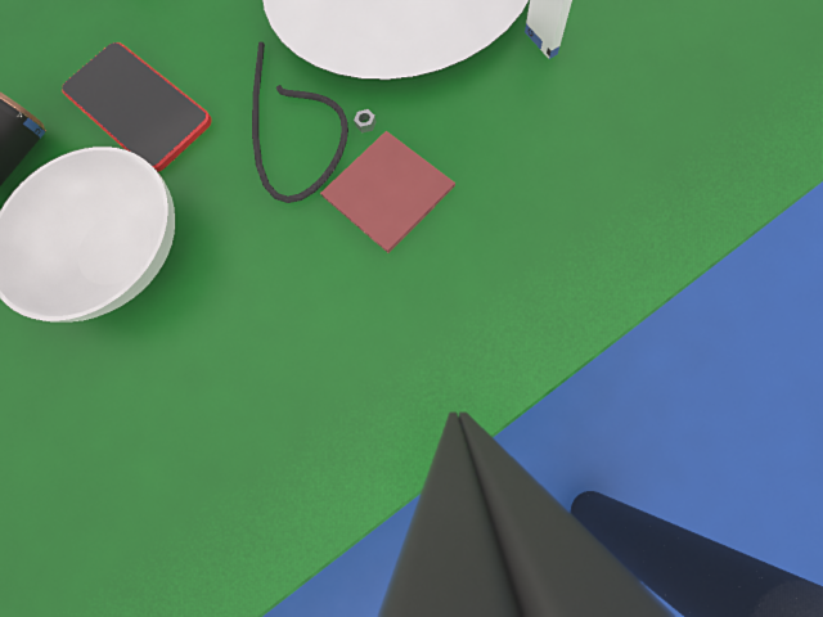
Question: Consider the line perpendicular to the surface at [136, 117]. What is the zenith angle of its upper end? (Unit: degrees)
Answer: 0°

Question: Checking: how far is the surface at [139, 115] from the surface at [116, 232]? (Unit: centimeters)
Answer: 11.7cm

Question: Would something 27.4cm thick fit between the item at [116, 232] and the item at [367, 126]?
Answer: no

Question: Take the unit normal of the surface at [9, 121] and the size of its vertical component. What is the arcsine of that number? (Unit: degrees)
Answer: 13°

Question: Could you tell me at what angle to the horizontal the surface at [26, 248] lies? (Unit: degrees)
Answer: 46°

